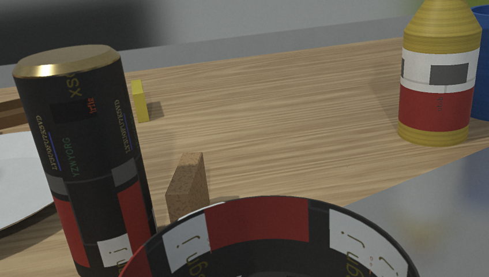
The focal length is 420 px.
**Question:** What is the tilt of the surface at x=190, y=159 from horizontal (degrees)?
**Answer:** 0°

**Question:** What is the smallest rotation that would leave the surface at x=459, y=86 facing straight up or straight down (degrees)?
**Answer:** 90°

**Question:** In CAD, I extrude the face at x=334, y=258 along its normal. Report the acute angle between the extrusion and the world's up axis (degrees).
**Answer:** 84°

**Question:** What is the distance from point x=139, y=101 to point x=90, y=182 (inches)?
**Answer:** 11.0 in

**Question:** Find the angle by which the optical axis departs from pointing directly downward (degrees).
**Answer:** 66°

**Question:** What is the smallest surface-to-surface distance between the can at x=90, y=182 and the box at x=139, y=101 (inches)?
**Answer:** 8.7 in

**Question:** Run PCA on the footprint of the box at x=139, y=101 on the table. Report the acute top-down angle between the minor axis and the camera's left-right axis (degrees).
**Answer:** 13°

